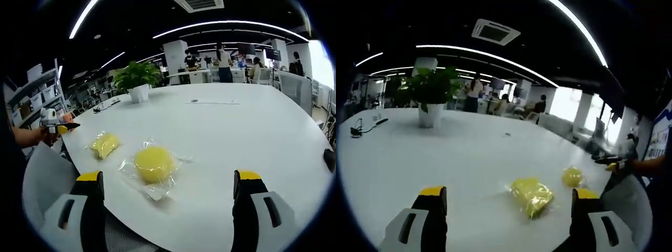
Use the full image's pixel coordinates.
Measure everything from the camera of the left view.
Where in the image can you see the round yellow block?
[154,163]

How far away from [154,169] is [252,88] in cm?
96.3

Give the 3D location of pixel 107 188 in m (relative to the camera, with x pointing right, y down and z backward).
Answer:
(-0.145, 0.152, -0.199)

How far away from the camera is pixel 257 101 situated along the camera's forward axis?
45.4 cm

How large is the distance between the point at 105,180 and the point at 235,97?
2.361ft

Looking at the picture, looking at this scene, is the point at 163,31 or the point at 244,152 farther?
the point at 163,31

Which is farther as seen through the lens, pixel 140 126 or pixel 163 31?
pixel 163 31

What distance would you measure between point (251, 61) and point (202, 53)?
3.82 m

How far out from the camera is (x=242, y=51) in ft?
6.73

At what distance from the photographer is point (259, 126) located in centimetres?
28.1

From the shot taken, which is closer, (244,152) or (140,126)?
(244,152)

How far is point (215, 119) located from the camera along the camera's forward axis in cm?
38.7

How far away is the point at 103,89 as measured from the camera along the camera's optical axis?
5.25 meters

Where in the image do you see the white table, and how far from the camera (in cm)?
[251, 126], 29.2 cm

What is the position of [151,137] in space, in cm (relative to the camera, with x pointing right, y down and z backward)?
(-5.8, 4.5, -36.7)

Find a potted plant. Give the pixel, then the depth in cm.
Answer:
(137, 80), 74.6 cm

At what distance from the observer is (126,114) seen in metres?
0.66

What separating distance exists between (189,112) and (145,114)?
0.24 metres

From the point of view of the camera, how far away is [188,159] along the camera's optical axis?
0.817 feet

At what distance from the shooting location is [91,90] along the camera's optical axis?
4840 millimetres
